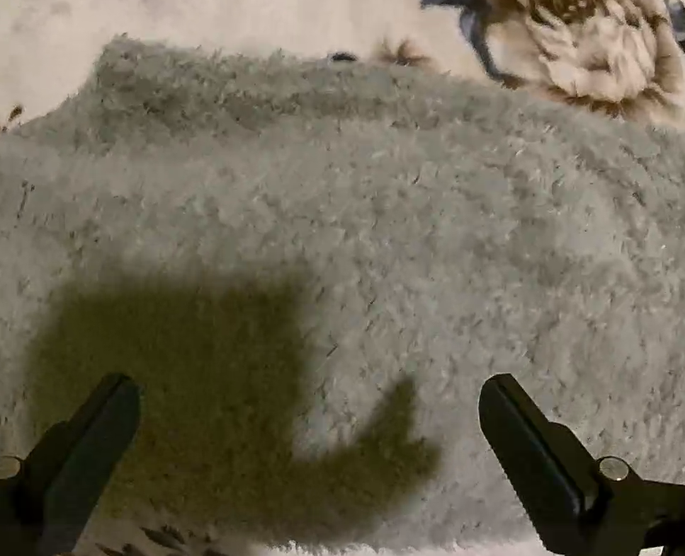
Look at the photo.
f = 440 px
Measured from the camera, point x=552, y=225 is 185 mm away.
The depth of point x=594, y=76 is 223 mm.
The distance from the camera to point x=499, y=359 is 188 mm.
The straight-line distance between point x=499, y=359 and point x=537, y=356 is 20 mm.
The distance between the lens and point x=537, y=356 is 189 mm.
